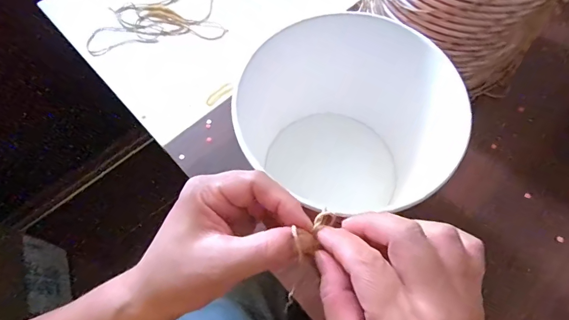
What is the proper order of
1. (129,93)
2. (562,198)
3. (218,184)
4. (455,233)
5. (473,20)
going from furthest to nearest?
(129,93) > (562,198) > (473,20) > (218,184) > (455,233)

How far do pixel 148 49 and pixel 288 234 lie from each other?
344mm

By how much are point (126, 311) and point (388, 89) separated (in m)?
0.257

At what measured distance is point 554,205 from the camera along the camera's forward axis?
0.386m

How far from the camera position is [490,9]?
1.047 feet

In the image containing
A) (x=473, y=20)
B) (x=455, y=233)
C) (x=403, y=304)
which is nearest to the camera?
(x=403, y=304)

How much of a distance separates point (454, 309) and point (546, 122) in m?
0.326

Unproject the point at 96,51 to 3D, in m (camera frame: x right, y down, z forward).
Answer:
(-0.235, -0.134, 0.464)

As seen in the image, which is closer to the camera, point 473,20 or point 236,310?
point 473,20

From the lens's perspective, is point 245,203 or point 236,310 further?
point 236,310

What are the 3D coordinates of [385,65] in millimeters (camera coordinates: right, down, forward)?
(80, -77, 312)

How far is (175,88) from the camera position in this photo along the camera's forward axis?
0.444m

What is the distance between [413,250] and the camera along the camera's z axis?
18.9cm

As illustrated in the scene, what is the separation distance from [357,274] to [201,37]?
379 mm

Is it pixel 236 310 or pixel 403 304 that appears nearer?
pixel 403 304

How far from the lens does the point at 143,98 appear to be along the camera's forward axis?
43.9 cm

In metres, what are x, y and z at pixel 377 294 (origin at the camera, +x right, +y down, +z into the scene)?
(0.043, 0.064, 0.183)

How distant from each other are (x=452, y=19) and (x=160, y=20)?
34.3cm

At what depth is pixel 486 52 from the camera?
36.8 cm

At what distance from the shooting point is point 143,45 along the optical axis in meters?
0.463

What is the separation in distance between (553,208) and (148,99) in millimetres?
445

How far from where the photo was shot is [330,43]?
0.308 m

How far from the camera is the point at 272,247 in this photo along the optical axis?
211 millimetres
